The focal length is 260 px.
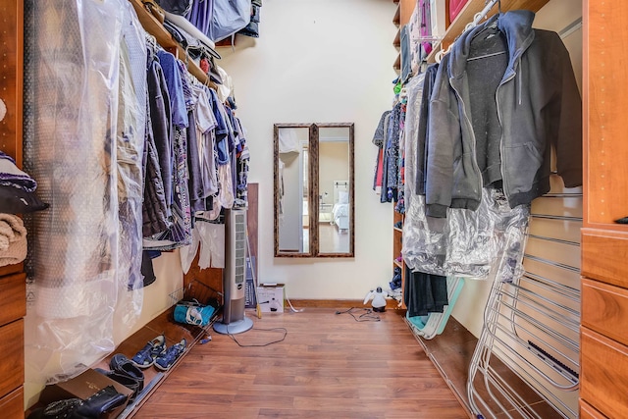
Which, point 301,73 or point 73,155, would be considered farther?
point 301,73

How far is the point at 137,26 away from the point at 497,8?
1.49m

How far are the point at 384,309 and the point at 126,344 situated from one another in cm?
199

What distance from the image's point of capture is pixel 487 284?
1.60m

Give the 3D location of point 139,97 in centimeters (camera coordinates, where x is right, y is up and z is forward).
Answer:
(-61, 39, 93)

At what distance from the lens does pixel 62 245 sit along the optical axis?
0.69 metres

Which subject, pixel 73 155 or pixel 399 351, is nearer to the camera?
pixel 73 155

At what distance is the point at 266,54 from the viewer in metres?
2.59

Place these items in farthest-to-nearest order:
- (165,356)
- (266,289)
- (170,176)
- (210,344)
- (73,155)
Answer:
(266,289) > (210,344) > (165,356) > (170,176) > (73,155)

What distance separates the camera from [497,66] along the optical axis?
40.5 inches

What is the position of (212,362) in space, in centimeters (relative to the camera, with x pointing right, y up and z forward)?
(-64, -96, 165)

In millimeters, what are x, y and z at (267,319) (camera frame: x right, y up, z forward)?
(-403, -950, 2273)

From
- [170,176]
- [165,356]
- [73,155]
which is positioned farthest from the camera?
[165,356]

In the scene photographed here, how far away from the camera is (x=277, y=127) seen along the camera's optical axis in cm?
255

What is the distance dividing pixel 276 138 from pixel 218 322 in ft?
5.61

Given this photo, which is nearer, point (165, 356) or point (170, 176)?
point (170, 176)

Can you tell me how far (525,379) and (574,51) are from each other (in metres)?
1.47

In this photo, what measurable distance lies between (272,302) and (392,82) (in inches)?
92.6

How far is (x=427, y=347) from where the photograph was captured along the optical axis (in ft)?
5.76

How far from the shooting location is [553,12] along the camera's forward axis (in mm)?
1135

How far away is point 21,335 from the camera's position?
63 cm

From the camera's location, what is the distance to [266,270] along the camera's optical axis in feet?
8.46

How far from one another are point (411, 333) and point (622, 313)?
1656mm
